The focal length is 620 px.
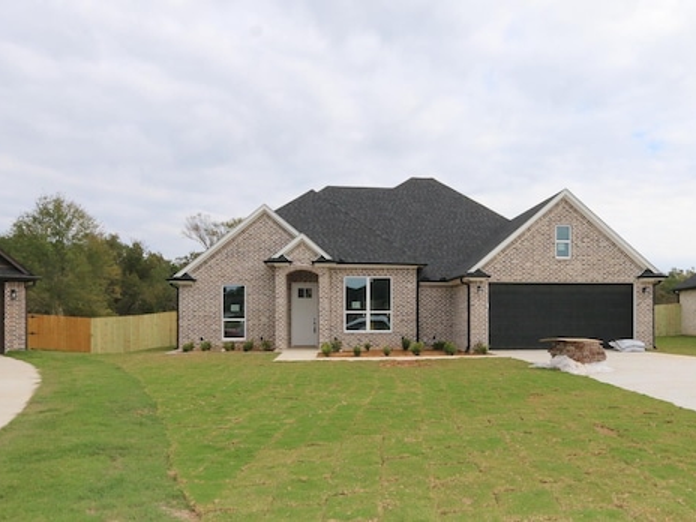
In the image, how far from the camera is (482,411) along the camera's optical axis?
9.40 m

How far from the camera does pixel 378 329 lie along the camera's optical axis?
22.3 metres

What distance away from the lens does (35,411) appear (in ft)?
32.5

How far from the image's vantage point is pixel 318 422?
8761mm

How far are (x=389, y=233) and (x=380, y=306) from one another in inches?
173

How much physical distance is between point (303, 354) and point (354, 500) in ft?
49.2

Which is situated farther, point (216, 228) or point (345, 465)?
point (216, 228)

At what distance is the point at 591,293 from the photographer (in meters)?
21.8

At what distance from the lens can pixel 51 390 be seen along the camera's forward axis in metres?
12.2

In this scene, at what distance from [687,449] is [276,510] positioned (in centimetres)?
473

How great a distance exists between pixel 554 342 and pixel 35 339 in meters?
19.9

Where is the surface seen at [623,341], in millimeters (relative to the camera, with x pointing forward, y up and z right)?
(21043, -2808, 9621)

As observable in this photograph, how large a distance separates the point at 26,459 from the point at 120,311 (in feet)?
149

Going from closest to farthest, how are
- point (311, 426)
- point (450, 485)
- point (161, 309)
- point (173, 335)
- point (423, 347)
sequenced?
point (450, 485)
point (311, 426)
point (423, 347)
point (173, 335)
point (161, 309)

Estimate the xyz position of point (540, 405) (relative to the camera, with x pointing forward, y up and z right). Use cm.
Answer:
(986, -235, 313)

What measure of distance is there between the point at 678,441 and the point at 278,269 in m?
16.1

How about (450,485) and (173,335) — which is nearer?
(450,485)

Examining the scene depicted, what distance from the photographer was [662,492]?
5.26m

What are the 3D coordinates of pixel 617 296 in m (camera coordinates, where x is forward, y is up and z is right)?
(21.83, -1.28, 9.76)

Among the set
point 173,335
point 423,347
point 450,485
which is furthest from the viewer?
point 173,335

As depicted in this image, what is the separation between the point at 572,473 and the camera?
5.91 meters

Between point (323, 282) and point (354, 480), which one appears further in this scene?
point (323, 282)

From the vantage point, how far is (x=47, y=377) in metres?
14.7
